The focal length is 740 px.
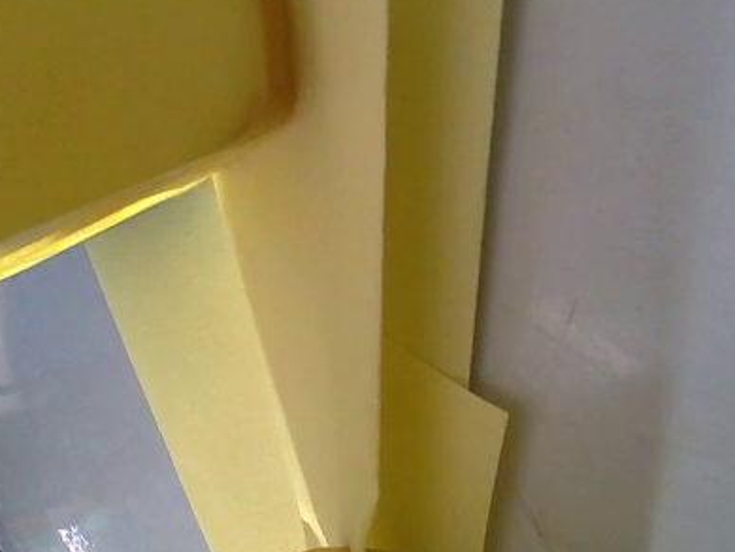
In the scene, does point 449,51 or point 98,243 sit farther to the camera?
point 98,243

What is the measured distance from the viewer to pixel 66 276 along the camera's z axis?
165 millimetres

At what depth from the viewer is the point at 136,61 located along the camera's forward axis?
5.6 centimetres

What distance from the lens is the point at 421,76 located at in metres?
0.069

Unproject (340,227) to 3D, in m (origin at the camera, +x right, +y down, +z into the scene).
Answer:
(-0.003, -0.005, 0.082)

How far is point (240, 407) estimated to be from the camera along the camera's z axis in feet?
0.375

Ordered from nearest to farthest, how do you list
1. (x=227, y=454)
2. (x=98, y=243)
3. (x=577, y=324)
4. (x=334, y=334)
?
(x=577, y=324) < (x=334, y=334) < (x=227, y=454) < (x=98, y=243)

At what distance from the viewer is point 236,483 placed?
0.122 metres

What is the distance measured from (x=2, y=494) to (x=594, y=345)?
0.311 metres

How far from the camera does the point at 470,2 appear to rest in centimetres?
6.3

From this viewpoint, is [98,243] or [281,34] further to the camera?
[98,243]

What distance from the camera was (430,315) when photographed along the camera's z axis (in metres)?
0.075

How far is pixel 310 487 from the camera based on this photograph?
102 millimetres

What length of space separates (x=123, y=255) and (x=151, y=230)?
0.015m

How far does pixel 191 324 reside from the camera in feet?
0.395

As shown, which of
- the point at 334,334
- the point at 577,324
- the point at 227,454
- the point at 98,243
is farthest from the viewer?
the point at 98,243

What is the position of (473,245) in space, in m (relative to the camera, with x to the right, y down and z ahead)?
(0.010, -0.003, 0.069)

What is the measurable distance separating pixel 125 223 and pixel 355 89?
0.070 metres

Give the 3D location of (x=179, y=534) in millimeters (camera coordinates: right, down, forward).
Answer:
(-39, 54, 149)

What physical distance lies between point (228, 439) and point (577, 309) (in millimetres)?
74

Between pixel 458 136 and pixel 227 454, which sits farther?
pixel 227 454

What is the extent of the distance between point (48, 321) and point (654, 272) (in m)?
0.167
